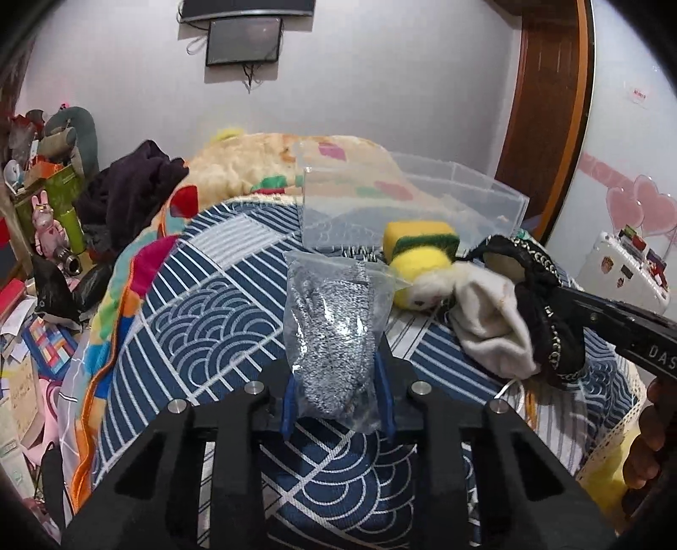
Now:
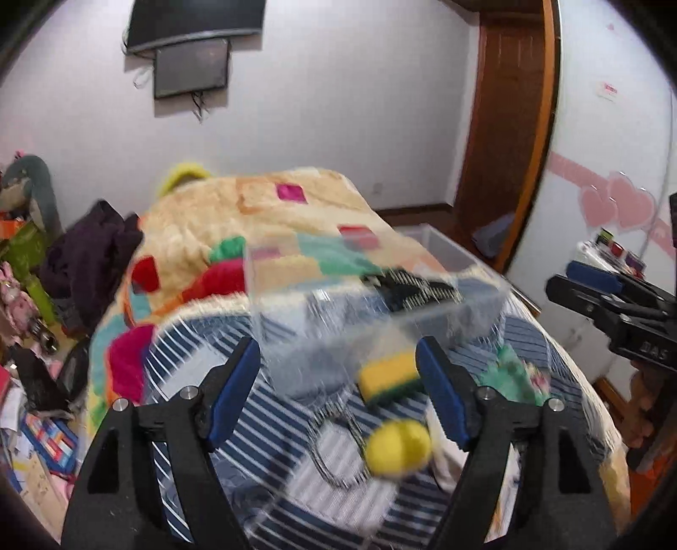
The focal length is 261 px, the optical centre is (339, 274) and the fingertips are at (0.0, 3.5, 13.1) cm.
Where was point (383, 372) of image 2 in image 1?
[409, 227]
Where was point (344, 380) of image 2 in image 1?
[369, 246]
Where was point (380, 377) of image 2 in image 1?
[406, 230]
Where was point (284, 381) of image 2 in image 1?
[313, 237]
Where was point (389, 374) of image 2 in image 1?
[414, 227]
